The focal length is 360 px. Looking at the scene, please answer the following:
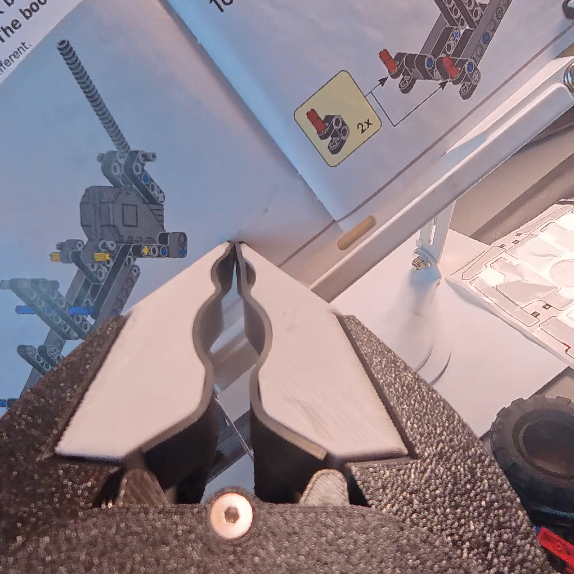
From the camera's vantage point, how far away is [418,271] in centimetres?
32.8

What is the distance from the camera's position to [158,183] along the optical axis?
5.15 inches

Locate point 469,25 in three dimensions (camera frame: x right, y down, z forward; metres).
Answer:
(0.067, -0.098, 0.147)

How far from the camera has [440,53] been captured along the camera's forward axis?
5.74 inches

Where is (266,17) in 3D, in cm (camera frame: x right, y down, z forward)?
(-0.8, -9.6, 13.0)

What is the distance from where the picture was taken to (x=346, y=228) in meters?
0.154

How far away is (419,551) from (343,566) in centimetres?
1.1

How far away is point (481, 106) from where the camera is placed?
0.152 metres

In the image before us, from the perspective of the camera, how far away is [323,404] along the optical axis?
0.075 metres

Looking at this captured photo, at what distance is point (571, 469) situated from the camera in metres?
0.208

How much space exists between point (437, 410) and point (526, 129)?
0.414 ft

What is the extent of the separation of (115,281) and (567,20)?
0.665 ft

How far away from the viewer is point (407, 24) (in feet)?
0.463

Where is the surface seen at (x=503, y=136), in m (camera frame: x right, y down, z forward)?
(0.079, -0.057, 0.149)

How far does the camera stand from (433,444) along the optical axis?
0.070 m
